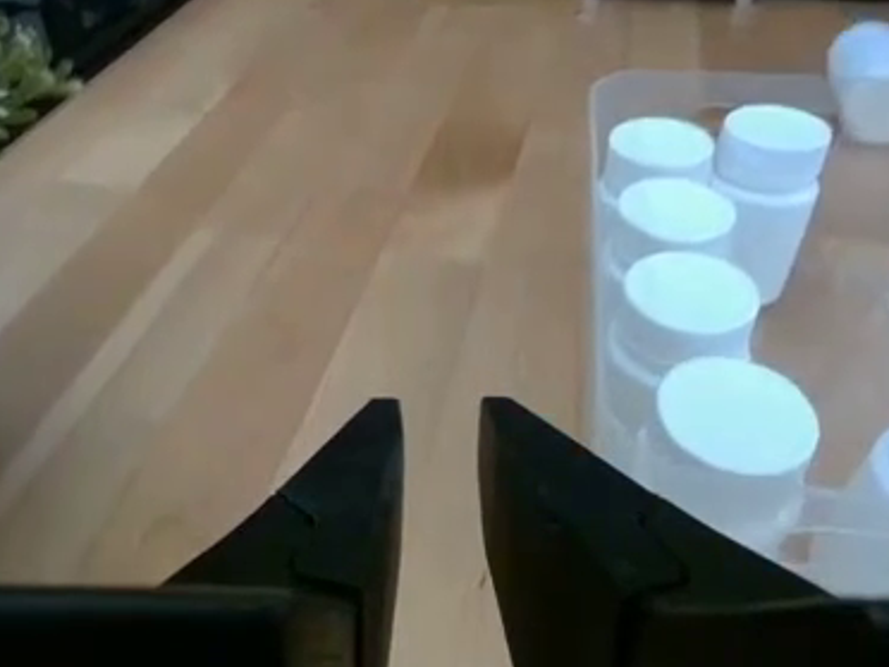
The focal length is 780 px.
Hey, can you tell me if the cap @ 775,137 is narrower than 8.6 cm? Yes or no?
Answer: Yes.
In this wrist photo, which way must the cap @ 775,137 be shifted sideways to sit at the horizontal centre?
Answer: left
